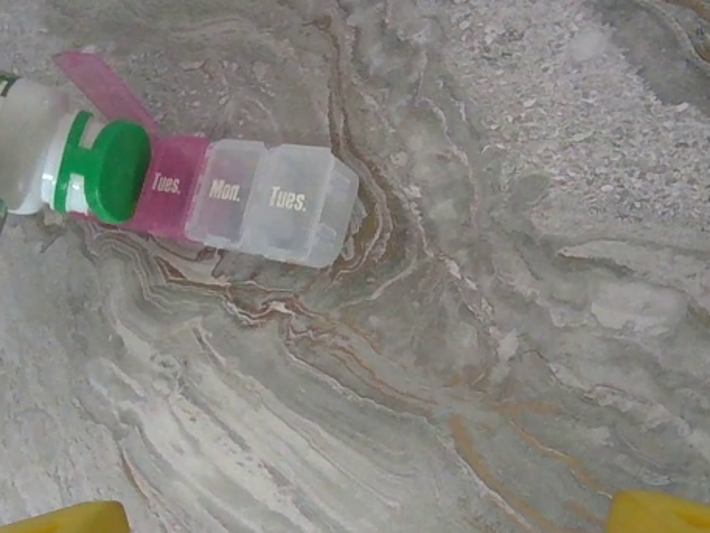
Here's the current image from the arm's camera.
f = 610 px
Operator: Someone facing the camera is told to glance toward the bottle @ 42,151. With 12 o'clock straight ahead, should they glance nearer 3 o'clock or 9 o'clock?
Robot: 3 o'clock
Operator: From the middle of the image, which direction, right or left, should a sideways sweep go so that it meets the bottle @ 42,151 on its way to the border?
Robot: left
